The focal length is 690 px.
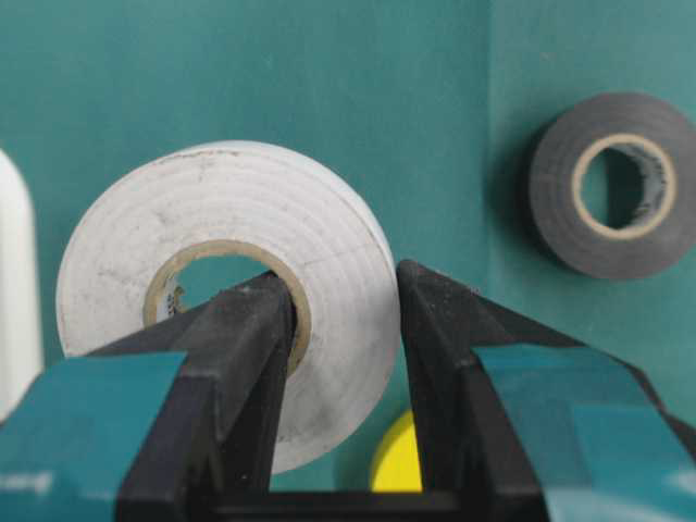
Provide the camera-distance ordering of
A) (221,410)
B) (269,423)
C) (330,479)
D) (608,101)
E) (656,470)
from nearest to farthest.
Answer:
1. (656,470)
2. (221,410)
3. (269,423)
4. (608,101)
5. (330,479)

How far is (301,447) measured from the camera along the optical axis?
0.15 meters

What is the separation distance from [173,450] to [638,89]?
0.813 feet

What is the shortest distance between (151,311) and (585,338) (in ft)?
0.61

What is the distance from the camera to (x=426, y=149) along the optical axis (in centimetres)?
26.4

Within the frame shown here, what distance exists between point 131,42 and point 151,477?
0.736ft

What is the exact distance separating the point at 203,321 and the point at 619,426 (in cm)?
6.6

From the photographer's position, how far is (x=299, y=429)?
0.15 metres

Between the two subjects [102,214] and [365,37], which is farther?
[365,37]

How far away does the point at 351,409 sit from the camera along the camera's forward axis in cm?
15.1

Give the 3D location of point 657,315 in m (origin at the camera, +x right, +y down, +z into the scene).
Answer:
(0.125, 0.023, 0.269)

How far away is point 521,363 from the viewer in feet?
0.30

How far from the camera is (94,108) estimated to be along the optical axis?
261 millimetres

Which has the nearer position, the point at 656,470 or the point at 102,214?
the point at 656,470

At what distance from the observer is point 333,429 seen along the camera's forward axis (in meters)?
0.15

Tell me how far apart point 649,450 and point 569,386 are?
0.01m

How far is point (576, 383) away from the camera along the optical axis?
8.5cm

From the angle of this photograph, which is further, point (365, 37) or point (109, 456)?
point (365, 37)

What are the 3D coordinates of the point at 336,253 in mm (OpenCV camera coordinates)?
(0, 0, 140)

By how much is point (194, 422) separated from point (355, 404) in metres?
0.07

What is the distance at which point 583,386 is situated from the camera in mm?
84

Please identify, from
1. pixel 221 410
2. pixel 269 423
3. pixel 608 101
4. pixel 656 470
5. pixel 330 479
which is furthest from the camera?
pixel 330 479

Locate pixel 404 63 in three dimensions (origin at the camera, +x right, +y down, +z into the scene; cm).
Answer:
(2.5, -7.3, 26.2)
